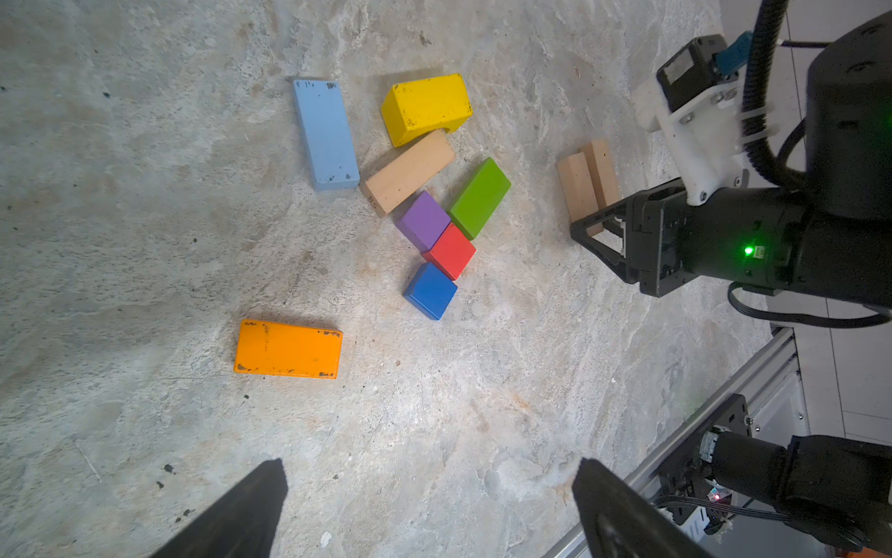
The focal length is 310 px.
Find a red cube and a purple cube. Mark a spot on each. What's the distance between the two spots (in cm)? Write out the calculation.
Red cube: pixel (450, 254), depth ≈ 23.8 cm
Purple cube: pixel (425, 219), depth ≈ 22.9 cm
Gap across the image ≈ 3.0 cm
Depth gap = 23.8 - 22.9 = 0.9 cm
Distance = √(gap across the image² + depth gap²) = √(3.0² + 0.9²) = 3.1 cm
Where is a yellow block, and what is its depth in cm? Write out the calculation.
Position in the image: (425, 105)
Edges: (383, 119), (468, 96)
Size in pixels = √((468 - 383)² + (119 - 96)²) = 88 px
Actual size ≈ 6.4 cm
Distance = focal length × actual size / size in pixels = 310 × 6.4 / 88 = 22.5 cm
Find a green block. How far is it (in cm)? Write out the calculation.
Position in the image: (481, 196)
Edges: (465, 187), (495, 209)
Size in pixels = √((495 - 465)² + (209 - 187)²) = 37 px
Actual size ≈ 3.0 cm
Distance = focal length × actual size / size in pixels = 310 × 3.0 / 37 = 25.1 cm
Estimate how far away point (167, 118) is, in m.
0.177
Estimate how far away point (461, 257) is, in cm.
24.2
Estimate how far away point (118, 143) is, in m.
0.168
